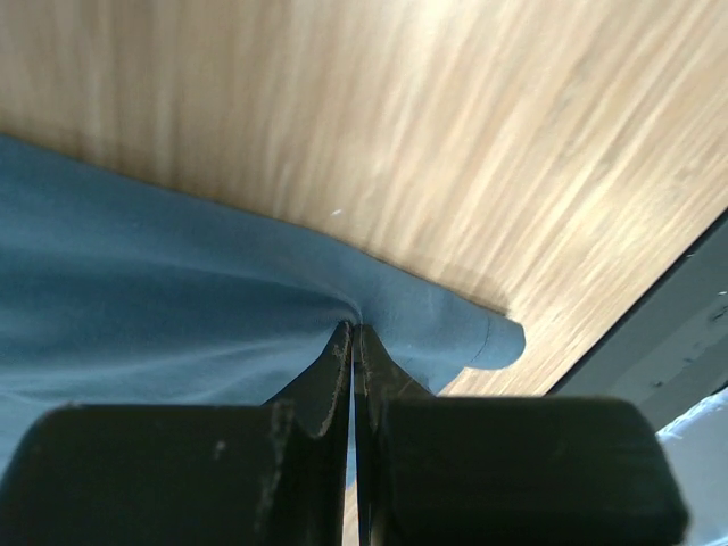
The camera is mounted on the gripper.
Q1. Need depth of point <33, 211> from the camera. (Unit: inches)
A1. 4.4 in.

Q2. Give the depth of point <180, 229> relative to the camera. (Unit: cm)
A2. 12.5 cm.

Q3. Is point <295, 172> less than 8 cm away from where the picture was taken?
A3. No.

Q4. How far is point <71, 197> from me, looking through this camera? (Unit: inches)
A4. 4.5 in.

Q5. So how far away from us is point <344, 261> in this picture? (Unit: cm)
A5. 14.7 cm.

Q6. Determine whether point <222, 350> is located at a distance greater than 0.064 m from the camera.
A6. Yes.

